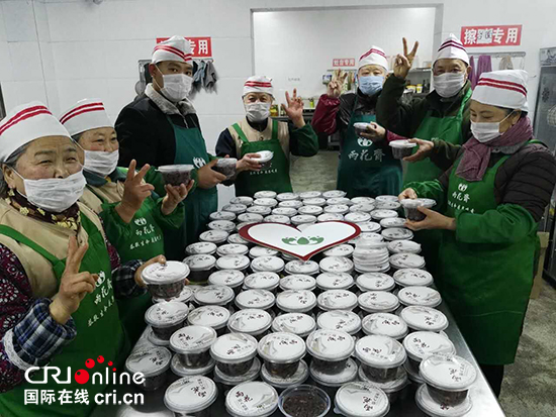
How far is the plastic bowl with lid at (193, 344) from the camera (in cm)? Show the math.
Edges: (169, 339), (216, 339)
Real size ≈ 14.7 cm
Size in pixels = 216 − 169 = 47 px
Focal length ≈ 420 px
Distance = focal length × real size ÷ size in pixels = 420 × 14.7 ÷ 47 = 131.4 cm
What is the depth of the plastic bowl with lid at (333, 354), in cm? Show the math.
Edges: (306, 346), (354, 346)
Real size ≈ 14.9 cm
Size in pixels = 354 − 306 = 48 px
Distance = focal length × real size ÷ size in pixels = 420 × 14.9 ÷ 48 = 130.4 cm
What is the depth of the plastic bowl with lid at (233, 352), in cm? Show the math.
Edges: (210, 352), (257, 352)
Real size ≈ 14.3 cm
Size in pixels = 257 − 210 = 47 px
Distance = focal length × real size ÷ size in pixels = 420 × 14.3 ÷ 47 = 127.8 cm
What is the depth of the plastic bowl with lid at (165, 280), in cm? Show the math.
Edges: (141, 273), (189, 273)
Real size ≈ 16.1 cm
Size in pixels = 189 − 141 = 48 px
Distance = focal length × real size ÷ size in pixels = 420 × 16.1 ÷ 48 = 140.9 cm
